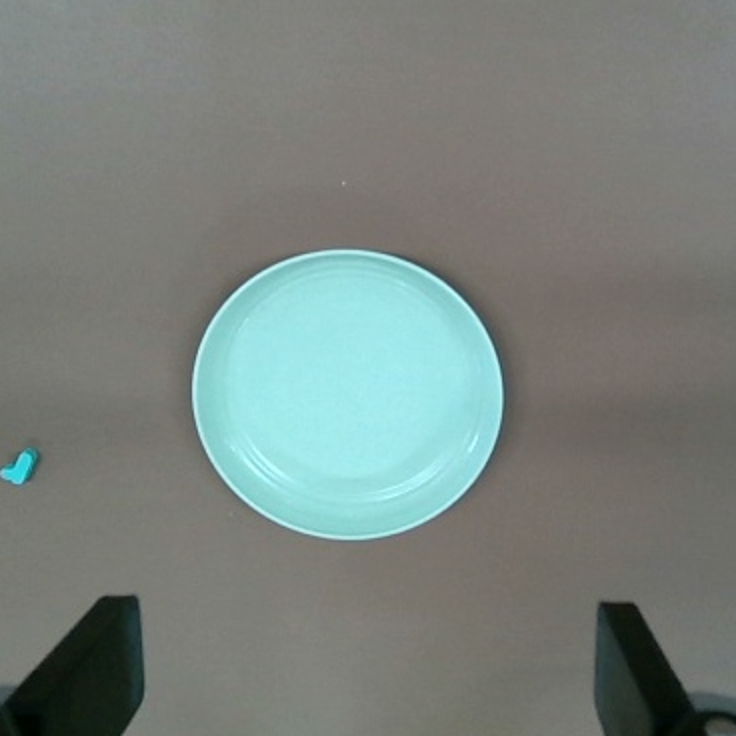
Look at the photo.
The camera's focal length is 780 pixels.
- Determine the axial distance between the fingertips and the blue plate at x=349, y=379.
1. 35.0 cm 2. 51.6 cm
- 1. 35.0 cm
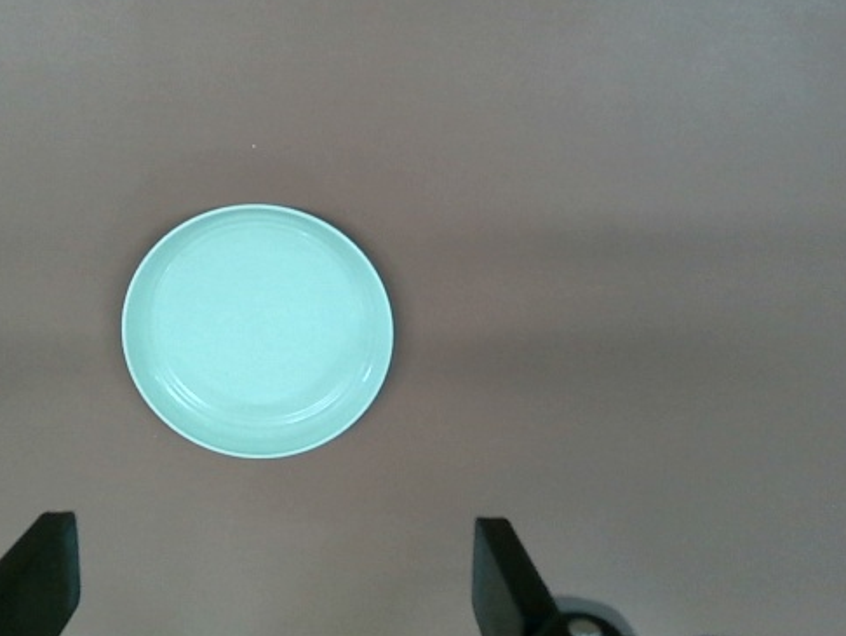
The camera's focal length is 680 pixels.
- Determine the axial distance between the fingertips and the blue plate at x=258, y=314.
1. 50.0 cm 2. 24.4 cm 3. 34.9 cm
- 3. 34.9 cm
